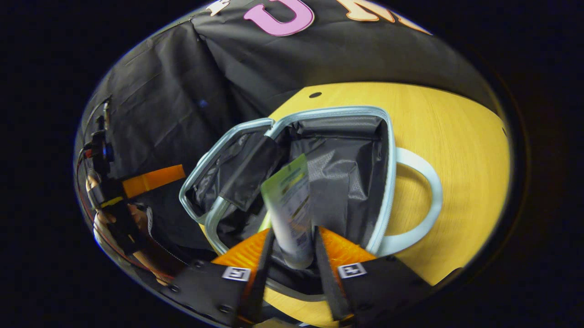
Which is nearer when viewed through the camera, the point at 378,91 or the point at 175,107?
the point at 378,91

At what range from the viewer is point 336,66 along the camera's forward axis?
40.1cm

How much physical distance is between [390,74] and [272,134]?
480 millimetres

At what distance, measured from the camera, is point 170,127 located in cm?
55.2

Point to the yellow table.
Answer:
(456, 136)

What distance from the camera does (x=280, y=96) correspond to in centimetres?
65.1

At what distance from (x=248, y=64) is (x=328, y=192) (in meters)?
0.70

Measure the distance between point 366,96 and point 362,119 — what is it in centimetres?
21.6

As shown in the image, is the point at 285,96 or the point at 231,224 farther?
the point at 285,96

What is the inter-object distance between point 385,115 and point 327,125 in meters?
0.12

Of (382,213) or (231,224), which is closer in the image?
(382,213)

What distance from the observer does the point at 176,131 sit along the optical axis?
588 mm

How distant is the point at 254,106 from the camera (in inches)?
30.25

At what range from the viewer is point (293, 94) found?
2.029 ft

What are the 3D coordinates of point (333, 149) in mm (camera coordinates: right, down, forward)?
(81, -41, 276)

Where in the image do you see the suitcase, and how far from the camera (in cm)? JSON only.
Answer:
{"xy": [346, 150], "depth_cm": 25.6}

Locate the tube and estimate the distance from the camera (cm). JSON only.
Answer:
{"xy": [292, 209], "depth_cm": 9.8}

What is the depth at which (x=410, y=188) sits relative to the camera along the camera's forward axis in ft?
0.56

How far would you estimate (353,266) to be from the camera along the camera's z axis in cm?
6.0

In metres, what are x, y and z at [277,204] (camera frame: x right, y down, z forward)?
(-0.009, 0.026, 0.088)
